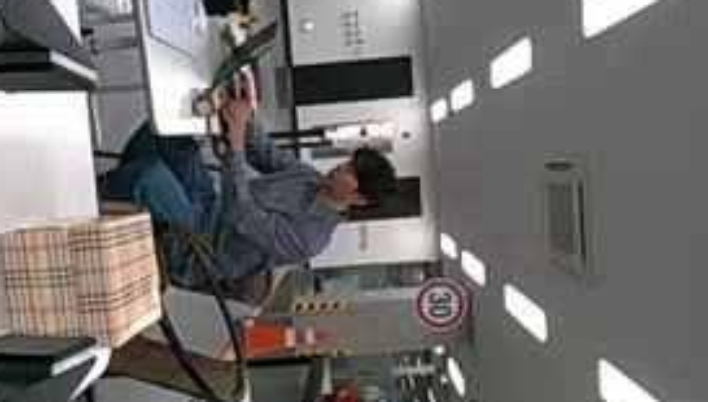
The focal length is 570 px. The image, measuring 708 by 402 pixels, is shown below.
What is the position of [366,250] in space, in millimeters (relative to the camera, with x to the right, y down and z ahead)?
(197, 780, 8910)

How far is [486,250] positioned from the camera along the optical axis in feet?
21.594

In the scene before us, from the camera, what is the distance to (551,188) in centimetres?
453.0

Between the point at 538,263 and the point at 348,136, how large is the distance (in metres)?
4.354

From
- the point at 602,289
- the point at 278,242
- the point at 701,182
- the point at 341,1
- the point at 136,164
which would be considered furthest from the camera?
the point at 341,1

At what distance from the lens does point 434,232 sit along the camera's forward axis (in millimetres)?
8929

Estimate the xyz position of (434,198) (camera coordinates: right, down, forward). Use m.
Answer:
(1.246, -0.038, 8.853)

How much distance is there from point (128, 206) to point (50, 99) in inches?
45.77

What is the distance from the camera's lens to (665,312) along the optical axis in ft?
10.138

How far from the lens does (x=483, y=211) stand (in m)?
6.540

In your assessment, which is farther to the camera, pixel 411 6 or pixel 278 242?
pixel 411 6

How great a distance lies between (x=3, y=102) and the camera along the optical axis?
46.7 cm

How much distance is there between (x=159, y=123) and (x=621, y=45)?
3033mm

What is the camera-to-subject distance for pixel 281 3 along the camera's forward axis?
8371 millimetres

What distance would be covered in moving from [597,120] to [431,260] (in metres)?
5.510

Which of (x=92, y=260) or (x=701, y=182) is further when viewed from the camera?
(x=701, y=182)

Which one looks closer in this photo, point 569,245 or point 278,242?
point 278,242

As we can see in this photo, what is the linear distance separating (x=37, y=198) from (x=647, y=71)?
10.789ft

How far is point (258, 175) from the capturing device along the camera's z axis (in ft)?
7.236

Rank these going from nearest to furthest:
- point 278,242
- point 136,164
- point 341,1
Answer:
point 136,164 → point 278,242 → point 341,1

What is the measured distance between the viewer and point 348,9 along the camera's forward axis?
842.9cm

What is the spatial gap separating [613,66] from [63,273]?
362.2 cm

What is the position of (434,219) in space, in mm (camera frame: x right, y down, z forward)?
(1253, 287, 8898)
